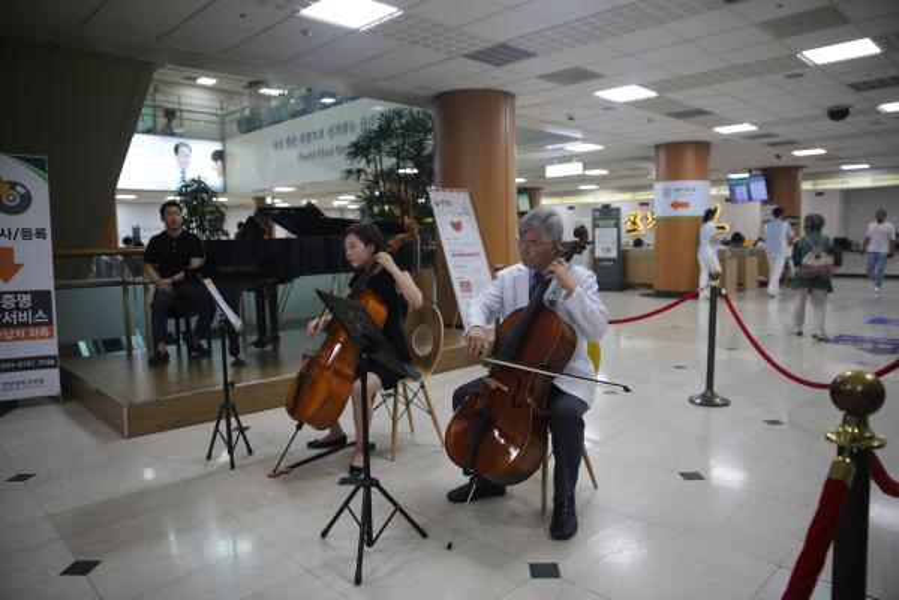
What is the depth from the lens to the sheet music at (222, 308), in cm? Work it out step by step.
Opposite edges: (203, 279), (241, 330)
True size across the line of sight ≈ 32.3 cm
Apparent size = √((241 - 203)² + (330 - 279)²) = 64 px
Focal length ≈ 590 px
Distance from the camera = focal length × true size / apparent size = 590 × 32.3 / 64 = 297.8 cm
